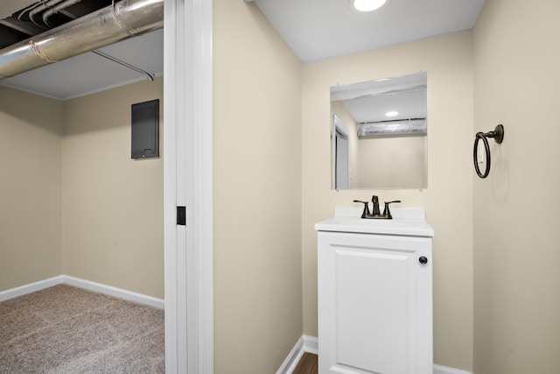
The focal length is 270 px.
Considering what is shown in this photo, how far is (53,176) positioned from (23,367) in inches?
85.6

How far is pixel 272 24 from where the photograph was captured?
5.18ft

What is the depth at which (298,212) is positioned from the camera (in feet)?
6.52

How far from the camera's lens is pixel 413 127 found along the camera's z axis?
5.96ft

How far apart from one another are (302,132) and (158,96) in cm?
153

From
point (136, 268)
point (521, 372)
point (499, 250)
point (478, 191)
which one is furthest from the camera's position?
point (136, 268)

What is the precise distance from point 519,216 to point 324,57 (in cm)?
153

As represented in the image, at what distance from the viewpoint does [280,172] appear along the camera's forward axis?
1.68m

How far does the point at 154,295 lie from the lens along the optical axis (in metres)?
2.62

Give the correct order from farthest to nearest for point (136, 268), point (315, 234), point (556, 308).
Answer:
point (136, 268)
point (315, 234)
point (556, 308)

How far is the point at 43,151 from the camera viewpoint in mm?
3098

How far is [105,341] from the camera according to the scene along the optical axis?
207 centimetres

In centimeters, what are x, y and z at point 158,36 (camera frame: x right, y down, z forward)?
(-87, -109, 194)

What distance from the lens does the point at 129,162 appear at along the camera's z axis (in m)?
2.74

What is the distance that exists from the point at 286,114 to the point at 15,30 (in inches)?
81.5

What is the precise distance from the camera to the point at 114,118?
2.87m

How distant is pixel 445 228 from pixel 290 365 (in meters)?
1.33

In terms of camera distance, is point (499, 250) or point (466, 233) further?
point (466, 233)

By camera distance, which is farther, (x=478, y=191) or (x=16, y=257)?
(x=16, y=257)

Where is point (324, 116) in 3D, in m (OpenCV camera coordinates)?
(0.33, -0.52, 1.99)

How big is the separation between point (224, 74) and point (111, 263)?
266 cm

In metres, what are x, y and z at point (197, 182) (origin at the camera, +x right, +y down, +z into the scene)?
(-0.31, -0.02, 1.00)
